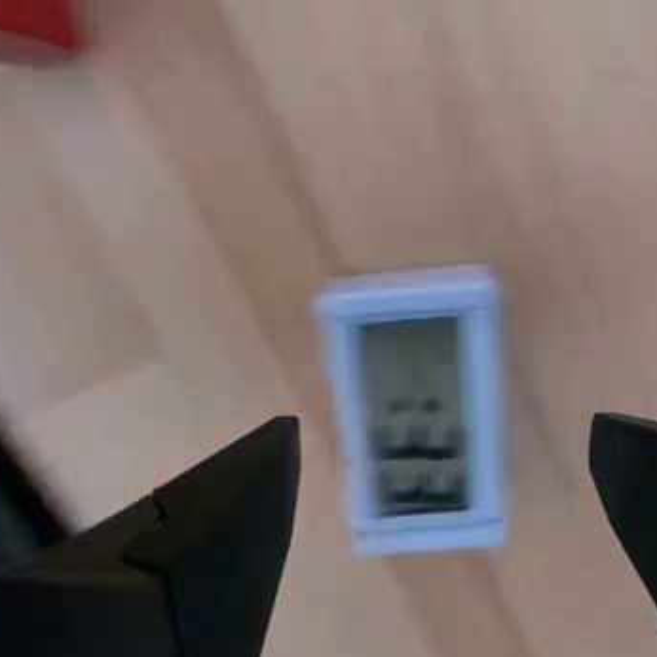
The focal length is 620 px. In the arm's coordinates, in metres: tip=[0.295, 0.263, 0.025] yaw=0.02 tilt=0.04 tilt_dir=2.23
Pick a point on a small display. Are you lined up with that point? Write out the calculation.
Small display: at (411, 348)
Where the gripper would land: (447, 392)
Offset right in the picture ~ -0.008 m
Offset up in the picture ~ 0.010 m
Picture right, in the arm's axes = (cos(yaw), sin(yaw)) = (cos(0.02), sin(0.02)) = (1.000, 0.020)
Picture up, in the arm's axes = (-sin(yaw), cos(yaw)) = (-0.020, 1.000)
Move = offset right * picture right + offset up * picture up = -0.008 * (1.000, 0.020) + 0.010 * (-0.020, 1.000) = (-0.008, 0.010) m
Target = tip + move = (0.295, 0.263) + (-0.008, 0.010) = (0.287, 0.273) m
Length of the move = sqrt((-0.008)**2 + 0.010**2) = 0.013 m
Lined up (within 0.02 m)? 0.013 < 0.02, so yes
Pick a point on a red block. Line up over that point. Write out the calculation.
Red block: at (23, 31)
Where the gripper would land: (447, 392)
Offset right in the picture ~ -0.074 m
Offset up in the picture ~ 0.068 m
Picture right, in the arm's axes = (cos(yaw), sin(yaw)) = (cos(0.02), sin(0.02)) = (1.000, 0.020)
Picture up, in the arm's axes = (-sin(yaw), cos(yaw)) = (-0.020, 1.000)
Move = offset right * picture right + offset up * picture up = -0.074 * (1.000, 0.020) + 0.068 * (-0.020, 1.000) = (-0.075, 0.067) m
Target = tip + move = (0.295, 0.263) + (-0.075, 0.067) = (0.220, 0.330) m
Length of the move = sqrt((-0.075)**2 + 0.067**2) = 0.101 m
Already lined up (within 0.02 m)? 0.101 >= 0.02, so no
